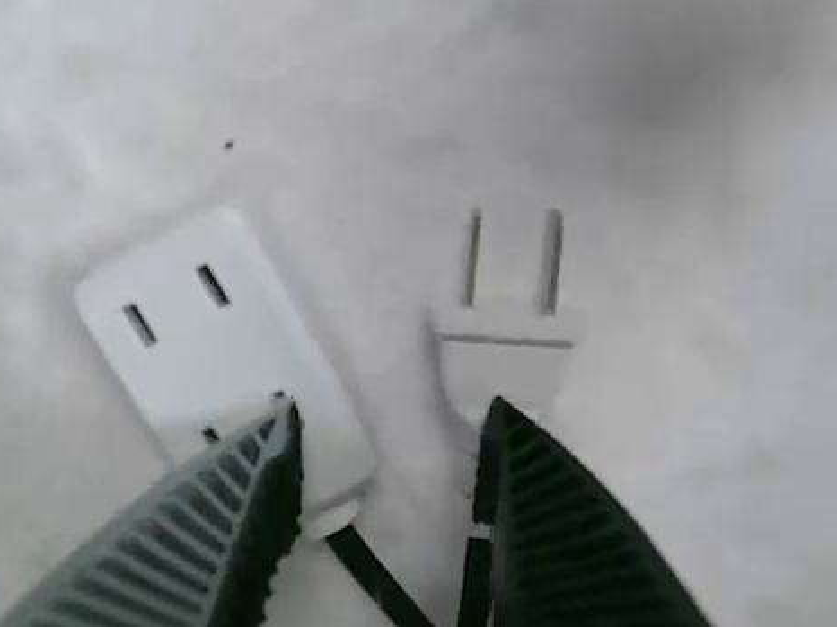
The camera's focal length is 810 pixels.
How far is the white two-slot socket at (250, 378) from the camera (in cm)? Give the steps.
Actual size: about 3.2 cm
Edges: (157, 434), (315, 341)
Apparent size = sqrt((315 - 157)^2 + (434 - 341)^2) = 183 px
Distance from the camera = focal length * actual size / apparent size = 810 * 3.2 / 183 = 14.2 cm
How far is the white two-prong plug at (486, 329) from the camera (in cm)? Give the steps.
Actual size: about 2.2 cm
Edges: (437, 338), (574, 316)
Apparent size = sqrt((574 - 437)^2 + (338 - 316)^2) = 139 px
Distance from the camera = focal length * actual size / apparent size = 810 * 2.2 / 139 = 12.8 cm
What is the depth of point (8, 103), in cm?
12.1
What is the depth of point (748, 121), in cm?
11.7
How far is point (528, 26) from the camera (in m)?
0.113
